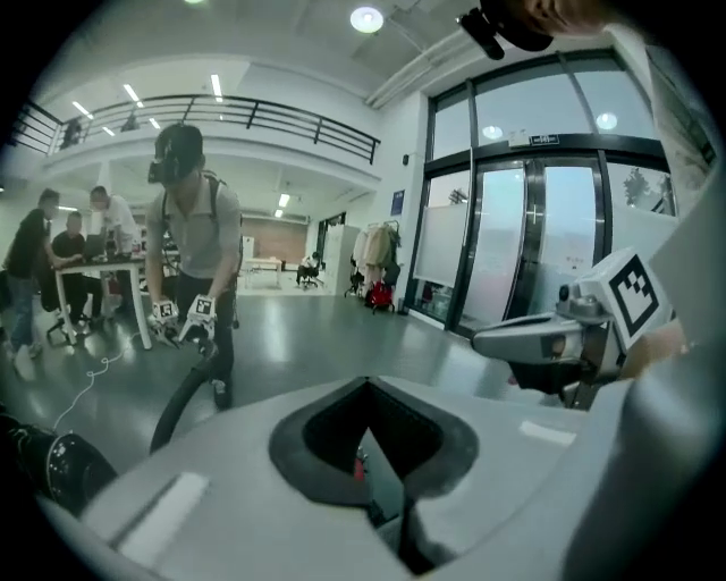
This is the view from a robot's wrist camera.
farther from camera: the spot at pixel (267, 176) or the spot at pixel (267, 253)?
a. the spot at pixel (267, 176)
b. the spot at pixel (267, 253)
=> b. the spot at pixel (267, 253)
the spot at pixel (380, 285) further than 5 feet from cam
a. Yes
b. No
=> a. Yes
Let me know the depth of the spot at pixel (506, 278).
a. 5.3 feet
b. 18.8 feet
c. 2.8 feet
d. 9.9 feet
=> a. 5.3 feet
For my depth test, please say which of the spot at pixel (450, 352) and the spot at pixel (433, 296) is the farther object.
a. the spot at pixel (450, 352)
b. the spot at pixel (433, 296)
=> b. the spot at pixel (433, 296)
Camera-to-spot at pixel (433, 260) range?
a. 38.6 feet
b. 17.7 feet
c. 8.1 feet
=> c. 8.1 feet
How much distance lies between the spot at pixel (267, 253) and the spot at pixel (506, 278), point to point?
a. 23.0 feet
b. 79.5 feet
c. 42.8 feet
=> a. 23.0 feet
